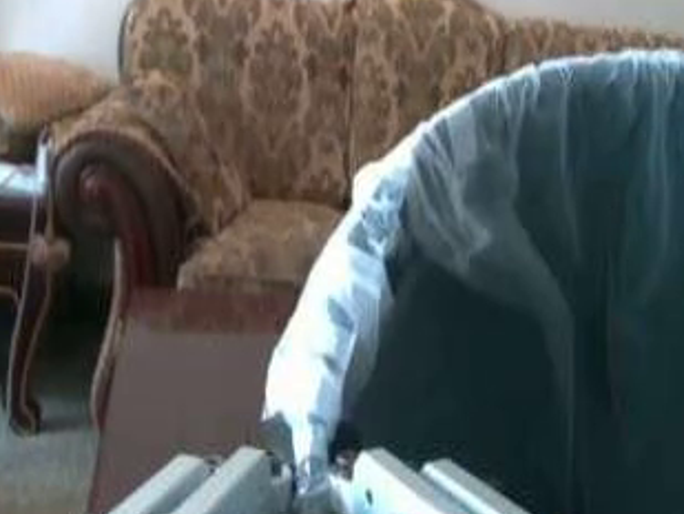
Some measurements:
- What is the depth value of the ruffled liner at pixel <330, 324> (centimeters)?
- The ruffled liner at pixel <330, 324> sits about 20.8 cm away.
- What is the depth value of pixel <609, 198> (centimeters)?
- Pixel <609, 198> sits about 26.2 cm away.
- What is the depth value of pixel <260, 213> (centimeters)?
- Pixel <260, 213> sits about 214.4 cm away.
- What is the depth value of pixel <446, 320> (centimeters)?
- Pixel <446, 320> sits about 25.0 cm away.
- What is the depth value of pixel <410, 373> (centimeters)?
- Pixel <410, 373> sits about 25.0 cm away.
